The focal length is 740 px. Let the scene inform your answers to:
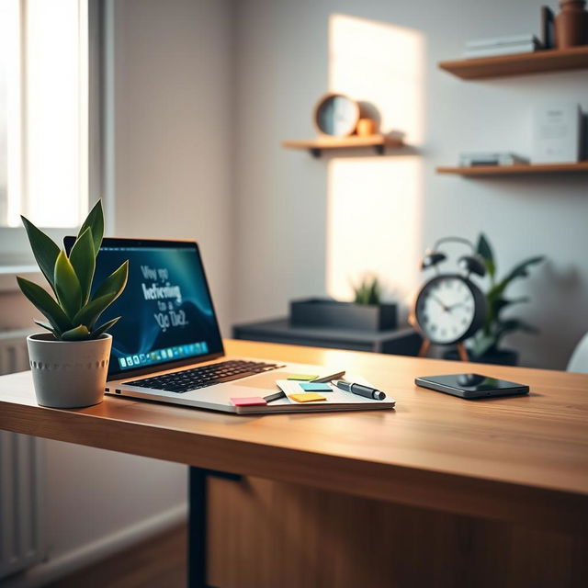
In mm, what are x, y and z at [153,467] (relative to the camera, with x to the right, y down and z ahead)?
(-521, 645, 2760)

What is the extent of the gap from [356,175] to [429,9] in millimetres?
678

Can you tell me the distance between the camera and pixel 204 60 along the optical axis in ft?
9.83

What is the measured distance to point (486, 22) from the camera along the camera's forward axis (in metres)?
2.70

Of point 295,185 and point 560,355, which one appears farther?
point 295,185

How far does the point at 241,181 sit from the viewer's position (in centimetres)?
323

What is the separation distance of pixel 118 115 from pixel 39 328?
789 mm

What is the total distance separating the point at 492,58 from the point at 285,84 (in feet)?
3.12

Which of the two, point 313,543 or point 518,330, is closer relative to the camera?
point 313,543

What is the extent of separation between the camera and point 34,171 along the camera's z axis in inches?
92.2

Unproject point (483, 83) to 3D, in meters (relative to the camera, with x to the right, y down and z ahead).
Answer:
(0.70, -0.77, 2.72)

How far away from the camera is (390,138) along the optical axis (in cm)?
279

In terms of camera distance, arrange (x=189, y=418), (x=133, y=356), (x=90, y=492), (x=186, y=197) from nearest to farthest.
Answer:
(x=189, y=418) < (x=133, y=356) < (x=90, y=492) < (x=186, y=197)

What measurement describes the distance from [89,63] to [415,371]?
5.16 feet

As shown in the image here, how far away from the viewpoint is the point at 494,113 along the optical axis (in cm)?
271

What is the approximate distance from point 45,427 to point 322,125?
6.82 feet

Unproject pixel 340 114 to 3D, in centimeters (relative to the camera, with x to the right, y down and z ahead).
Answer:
(18, -71, 293)

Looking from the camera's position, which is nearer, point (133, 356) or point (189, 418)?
point (189, 418)

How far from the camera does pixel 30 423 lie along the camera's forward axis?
3.82ft

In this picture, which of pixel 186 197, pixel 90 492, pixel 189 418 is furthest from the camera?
pixel 186 197

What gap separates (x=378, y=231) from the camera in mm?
2957

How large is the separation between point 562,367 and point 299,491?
1411 millimetres

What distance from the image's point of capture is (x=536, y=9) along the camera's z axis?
2.62 metres
